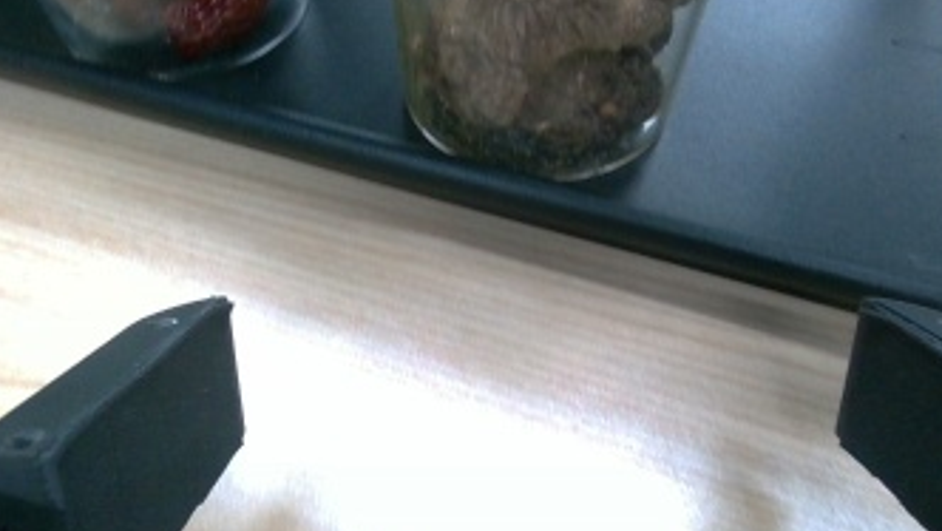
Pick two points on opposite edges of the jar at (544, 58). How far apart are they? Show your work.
Actual size ≈ 5.9 cm
Opposite edges: (401, 58), (682, 58)
Size in the image = 682 - 401 = 281 px
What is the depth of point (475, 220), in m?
0.141
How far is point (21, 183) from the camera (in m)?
0.143
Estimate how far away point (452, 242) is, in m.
0.136
